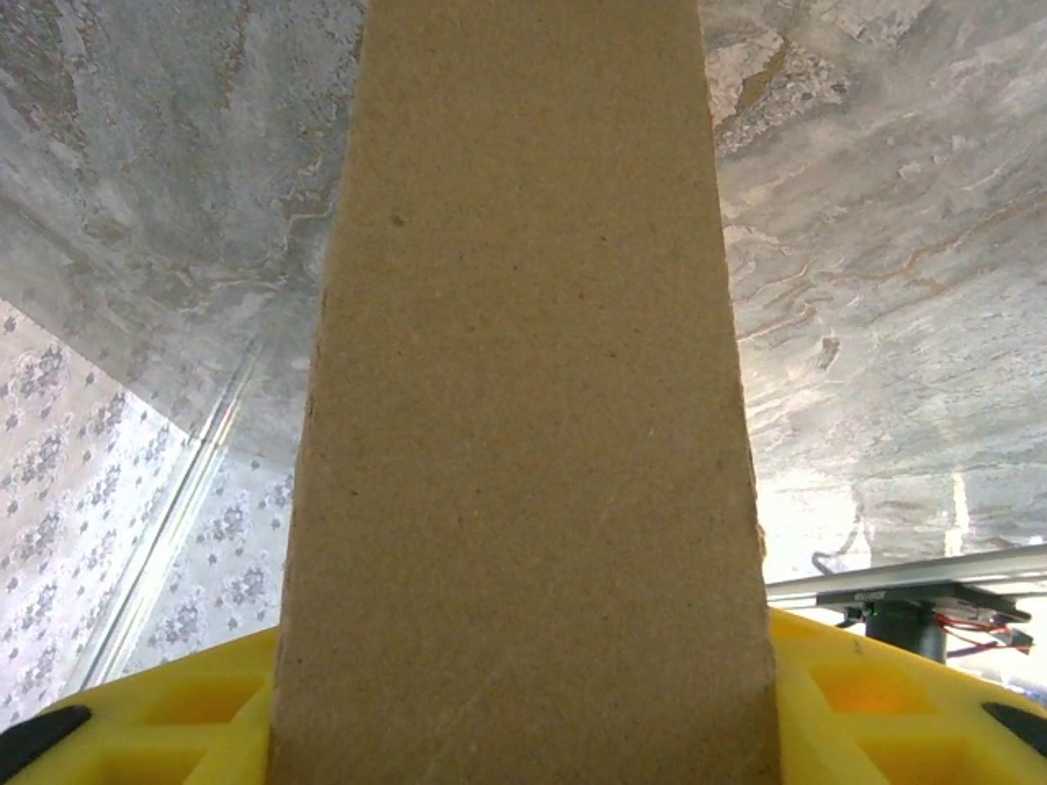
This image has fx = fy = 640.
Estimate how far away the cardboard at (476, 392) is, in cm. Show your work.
Real span ≈ 4.8 cm
Edges: (310, 392), (741, 392)
Span in pixels = 741 − 310 = 431 px
Distance from the camera = focal length × real span / span in pixels = 640 × 4.8 / 431 = 7.1 cm
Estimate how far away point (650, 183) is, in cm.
7.8
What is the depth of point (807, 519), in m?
0.426
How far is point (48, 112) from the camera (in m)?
0.234
